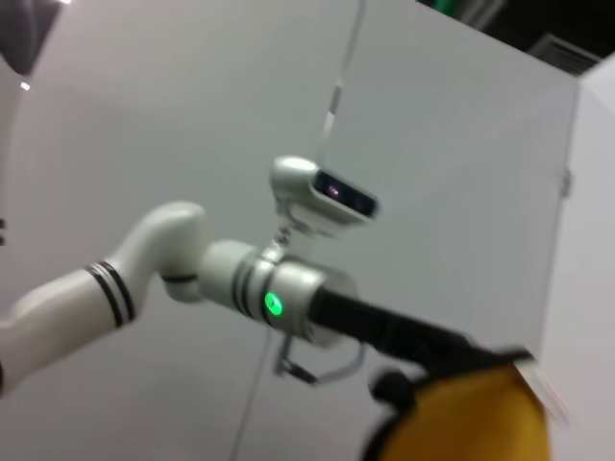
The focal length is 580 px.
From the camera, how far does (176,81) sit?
0.84m

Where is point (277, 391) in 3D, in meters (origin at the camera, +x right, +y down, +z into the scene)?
(-0.048, 0.210, 0.767)

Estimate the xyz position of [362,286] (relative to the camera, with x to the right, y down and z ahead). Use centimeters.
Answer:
(7.1, 8.0, 84.5)

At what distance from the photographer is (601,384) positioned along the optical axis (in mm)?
771

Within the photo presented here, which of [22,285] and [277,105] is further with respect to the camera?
[277,105]

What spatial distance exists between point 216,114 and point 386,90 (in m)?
0.28

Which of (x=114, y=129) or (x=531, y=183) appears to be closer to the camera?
(x=114, y=129)

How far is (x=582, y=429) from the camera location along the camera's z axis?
0.77m

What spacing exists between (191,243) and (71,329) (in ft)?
0.43

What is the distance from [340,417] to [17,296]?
17.13 inches

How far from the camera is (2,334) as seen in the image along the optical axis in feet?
1.51

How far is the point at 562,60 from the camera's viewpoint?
3.21 meters

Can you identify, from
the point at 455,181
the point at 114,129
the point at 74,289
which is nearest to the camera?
the point at 74,289

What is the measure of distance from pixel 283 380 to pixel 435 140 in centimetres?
45.8

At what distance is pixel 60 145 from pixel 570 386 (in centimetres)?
76.6

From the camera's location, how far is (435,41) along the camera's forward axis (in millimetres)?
1004

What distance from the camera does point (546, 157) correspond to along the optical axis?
1.01 metres

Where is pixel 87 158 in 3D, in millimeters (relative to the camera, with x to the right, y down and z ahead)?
(-300, -97, 778)

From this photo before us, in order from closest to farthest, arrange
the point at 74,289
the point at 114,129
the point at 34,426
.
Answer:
1. the point at 74,289
2. the point at 34,426
3. the point at 114,129

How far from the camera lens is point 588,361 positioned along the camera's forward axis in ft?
2.65

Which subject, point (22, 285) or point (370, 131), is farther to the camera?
point (370, 131)

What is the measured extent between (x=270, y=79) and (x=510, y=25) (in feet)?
8.44

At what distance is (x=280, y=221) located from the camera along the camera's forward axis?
2.732ft
